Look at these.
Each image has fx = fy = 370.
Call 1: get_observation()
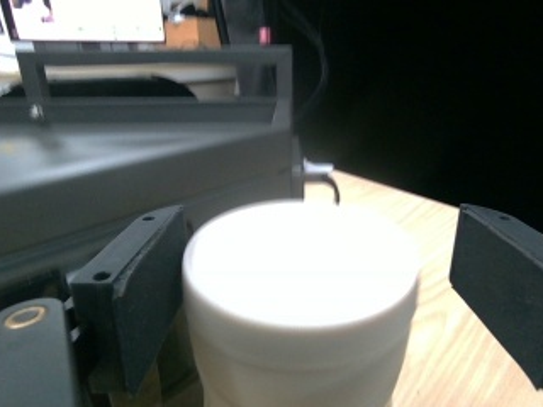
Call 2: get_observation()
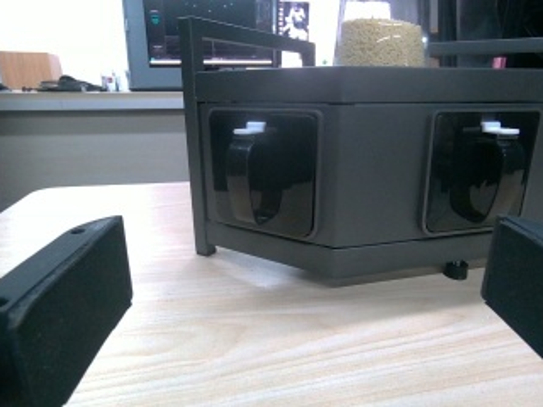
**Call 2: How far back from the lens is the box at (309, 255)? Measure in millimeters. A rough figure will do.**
259

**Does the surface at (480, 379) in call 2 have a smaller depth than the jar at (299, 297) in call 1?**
No

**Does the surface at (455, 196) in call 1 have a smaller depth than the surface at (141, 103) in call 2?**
Yes

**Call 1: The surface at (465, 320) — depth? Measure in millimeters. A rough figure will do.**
264

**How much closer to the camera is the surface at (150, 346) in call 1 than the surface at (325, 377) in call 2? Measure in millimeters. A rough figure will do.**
103

